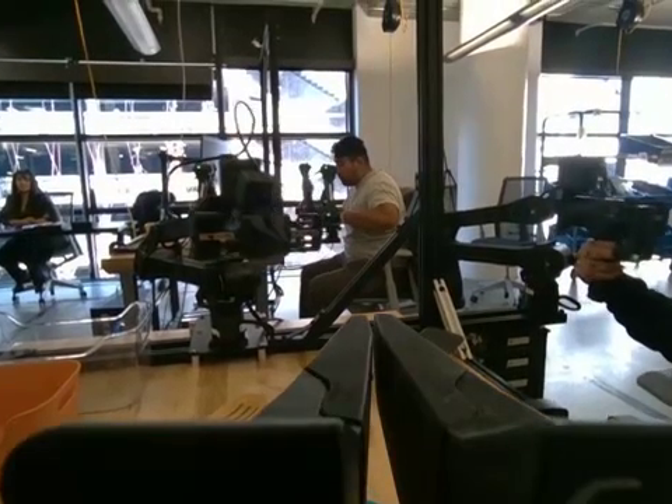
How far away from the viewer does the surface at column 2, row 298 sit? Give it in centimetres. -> 371.0 cm.
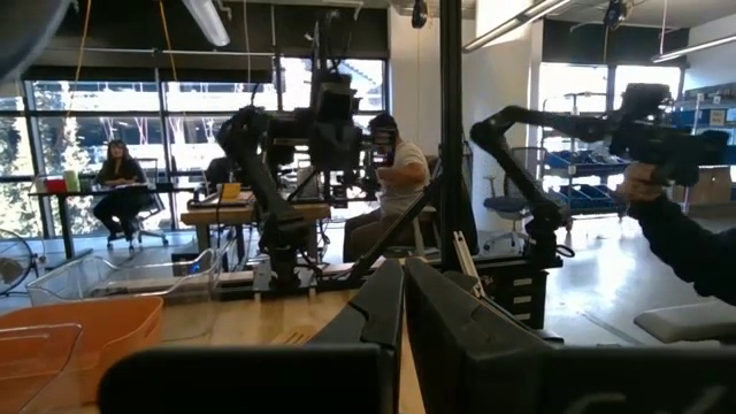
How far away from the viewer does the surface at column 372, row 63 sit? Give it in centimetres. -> 417.4 cm.
